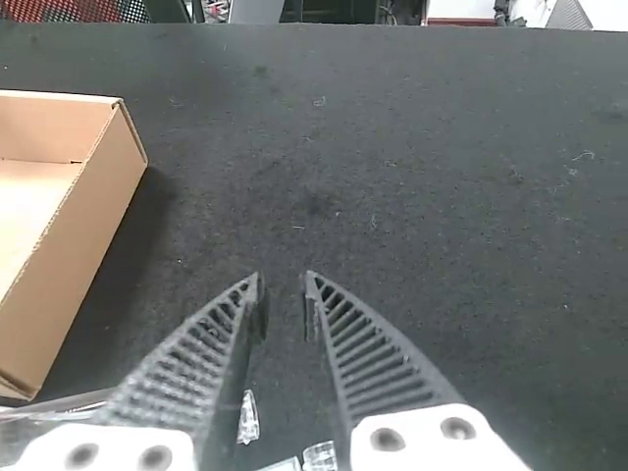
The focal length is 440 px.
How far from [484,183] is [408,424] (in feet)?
0.706

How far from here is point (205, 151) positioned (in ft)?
0.973

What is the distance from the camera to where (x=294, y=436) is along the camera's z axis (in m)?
0.186

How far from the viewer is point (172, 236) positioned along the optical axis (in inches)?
10.00

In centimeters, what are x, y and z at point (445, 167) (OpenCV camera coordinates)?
(8.6, -3.9, 27.7)

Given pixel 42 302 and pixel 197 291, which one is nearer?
pixel 42 302

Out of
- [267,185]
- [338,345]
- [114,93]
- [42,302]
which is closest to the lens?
[338,345]

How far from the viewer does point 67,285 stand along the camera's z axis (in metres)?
0.216

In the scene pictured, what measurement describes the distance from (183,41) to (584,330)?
0.358 m

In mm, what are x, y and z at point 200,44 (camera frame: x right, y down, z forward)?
(-91, -157, 377)

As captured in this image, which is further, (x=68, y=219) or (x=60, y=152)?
(x=60, y=152)

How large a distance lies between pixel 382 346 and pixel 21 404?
7.08 inches

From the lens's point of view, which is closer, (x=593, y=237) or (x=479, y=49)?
(x=593, y=237)

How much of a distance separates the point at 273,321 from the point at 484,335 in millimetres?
100

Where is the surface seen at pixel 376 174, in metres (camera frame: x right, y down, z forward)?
(0.042, -0.035, 0.276)

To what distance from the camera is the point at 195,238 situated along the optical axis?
25.2 cm

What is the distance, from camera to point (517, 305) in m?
0.218

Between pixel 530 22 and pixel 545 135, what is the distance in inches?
48.11

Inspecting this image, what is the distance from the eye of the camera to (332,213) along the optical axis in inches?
10.17

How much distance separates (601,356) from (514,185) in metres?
0.106

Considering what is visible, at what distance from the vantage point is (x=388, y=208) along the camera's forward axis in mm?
259

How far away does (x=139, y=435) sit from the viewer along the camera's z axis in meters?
0.079

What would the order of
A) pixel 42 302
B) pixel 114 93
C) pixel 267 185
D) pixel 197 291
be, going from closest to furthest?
pixel 42 302, pixel 197 291, pixel 267 185, pixel 114 93
